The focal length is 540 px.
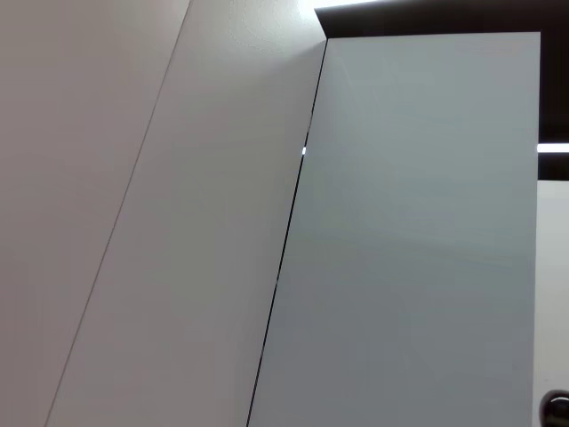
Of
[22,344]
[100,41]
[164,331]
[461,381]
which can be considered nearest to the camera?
[22,344]

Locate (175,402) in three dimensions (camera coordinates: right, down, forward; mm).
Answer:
(-127, 231, 673)

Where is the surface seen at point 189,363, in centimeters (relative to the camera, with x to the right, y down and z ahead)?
(-11.3, 18.9, 69.8)

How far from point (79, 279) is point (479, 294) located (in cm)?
57.2

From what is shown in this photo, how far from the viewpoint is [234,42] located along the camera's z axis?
0.776 m

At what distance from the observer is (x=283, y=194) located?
37.23 inches

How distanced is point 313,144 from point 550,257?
207.8 centimetres

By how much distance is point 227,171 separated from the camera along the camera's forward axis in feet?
2.523

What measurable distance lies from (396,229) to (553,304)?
2022mm

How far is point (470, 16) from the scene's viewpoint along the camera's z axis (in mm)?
2417

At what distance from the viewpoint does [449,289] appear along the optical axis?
830 mm

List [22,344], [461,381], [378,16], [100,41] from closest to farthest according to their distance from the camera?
[22,344] < [100,41] < [461,381] < [378,16]

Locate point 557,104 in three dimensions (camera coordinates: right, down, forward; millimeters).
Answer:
(1397, -558, 2736)

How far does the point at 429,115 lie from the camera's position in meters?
0.973

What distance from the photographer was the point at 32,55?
0.467 meters

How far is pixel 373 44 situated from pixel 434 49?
0.390 feet

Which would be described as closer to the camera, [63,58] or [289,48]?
[63,58]

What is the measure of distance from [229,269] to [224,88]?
0.257 m

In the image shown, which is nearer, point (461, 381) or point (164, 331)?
point (164, 331)

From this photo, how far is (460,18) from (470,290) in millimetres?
1974

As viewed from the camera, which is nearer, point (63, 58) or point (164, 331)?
point (63, 58)

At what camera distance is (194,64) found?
2.259 feet

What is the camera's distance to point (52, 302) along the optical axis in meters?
0.496
